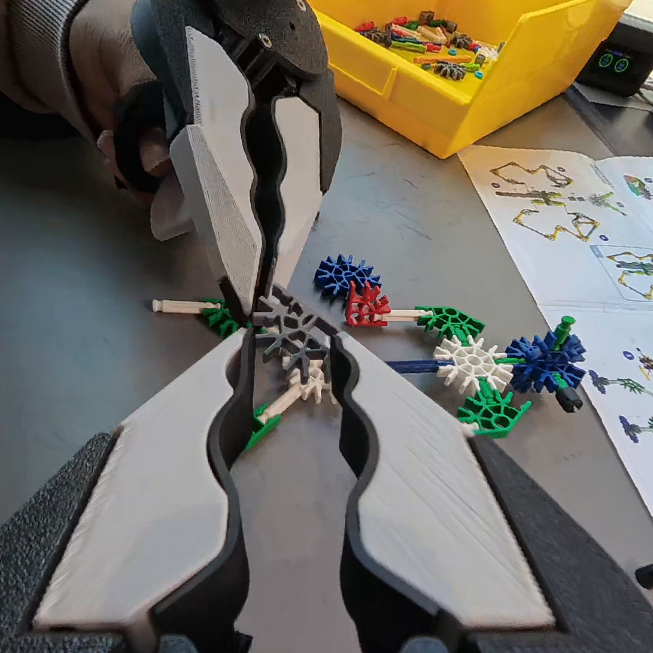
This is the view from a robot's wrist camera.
<question>How far away does the point at (190, 568) sit from the point where this was shot?</question>
<answer>0.064 m</answer>
<question>Camera distance of the point at (538, 14)?</question>
<answer>0.341 m</answer>
<question>Tell me the distance from the viewpoint to the point at (199, 69).</question>
<answer>0.176 m</answer>
<question>What's the z-distance of the point at (170, 79) from the camera?</question>
<answer>0.167 m</answer>
<question>Which of these two is further from the camera: the point at (161, 461), the point at (100, 581)?</question>
<answer>the point at (161, 461)</answer>
<question>distance camera the point at (618, 576)</question>
<answer>0.067 m</answer>
<question>Any idea how far the point at (538, 14) is from the point at (100, 581)?</question>
<answer>0.394 m</answer>
